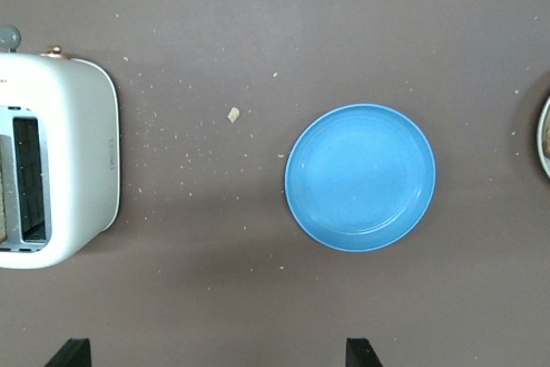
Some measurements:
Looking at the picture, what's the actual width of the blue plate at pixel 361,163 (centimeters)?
Somewhere near 20cm.

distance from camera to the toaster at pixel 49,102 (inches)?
Around 16in.

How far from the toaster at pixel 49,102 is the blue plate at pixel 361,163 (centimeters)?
Straight line: 39cm.

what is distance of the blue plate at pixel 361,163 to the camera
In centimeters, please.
Approximately 58cm.

